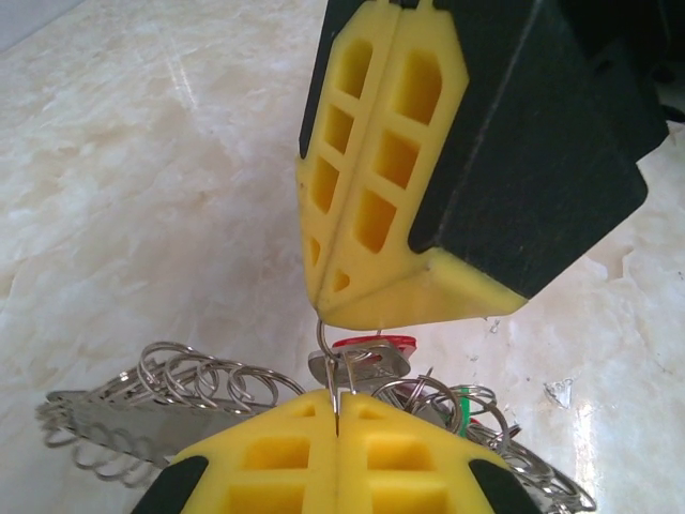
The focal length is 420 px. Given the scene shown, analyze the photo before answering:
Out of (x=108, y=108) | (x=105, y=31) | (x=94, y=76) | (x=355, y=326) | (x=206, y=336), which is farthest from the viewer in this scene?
(x=105, y=31)

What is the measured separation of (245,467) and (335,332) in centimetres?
18.2

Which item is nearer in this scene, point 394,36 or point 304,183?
point 394,36

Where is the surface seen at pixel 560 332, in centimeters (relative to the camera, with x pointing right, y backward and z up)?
(12.9, -24.1, -4.1)

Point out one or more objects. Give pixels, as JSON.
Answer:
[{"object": "small green tag", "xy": [466, 407]}]

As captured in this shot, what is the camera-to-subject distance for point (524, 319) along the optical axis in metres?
0.25

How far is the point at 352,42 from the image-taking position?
8.1 centimetres

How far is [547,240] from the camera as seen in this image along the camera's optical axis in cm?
7.5

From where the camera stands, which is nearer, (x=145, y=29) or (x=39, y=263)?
(x=39, y=263)

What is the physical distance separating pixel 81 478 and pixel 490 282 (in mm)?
225

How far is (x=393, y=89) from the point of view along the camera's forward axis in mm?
70

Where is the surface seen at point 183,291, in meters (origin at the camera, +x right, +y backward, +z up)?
(-0.097, -0.269, -0.020)

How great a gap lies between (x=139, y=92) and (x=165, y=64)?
5.4 cm

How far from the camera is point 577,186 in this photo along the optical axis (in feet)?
0.23

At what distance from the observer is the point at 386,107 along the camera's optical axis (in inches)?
2.80

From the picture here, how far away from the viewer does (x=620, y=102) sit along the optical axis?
0.218 ft

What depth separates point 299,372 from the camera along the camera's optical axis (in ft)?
0.77

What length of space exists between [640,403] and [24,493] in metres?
0.31
